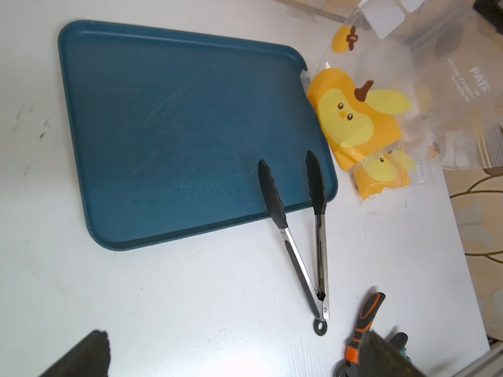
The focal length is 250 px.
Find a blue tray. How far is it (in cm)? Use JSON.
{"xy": [186, 105], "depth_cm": 35.0}
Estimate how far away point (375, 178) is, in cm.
43.9
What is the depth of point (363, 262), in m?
0.438
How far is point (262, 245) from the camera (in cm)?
36.2
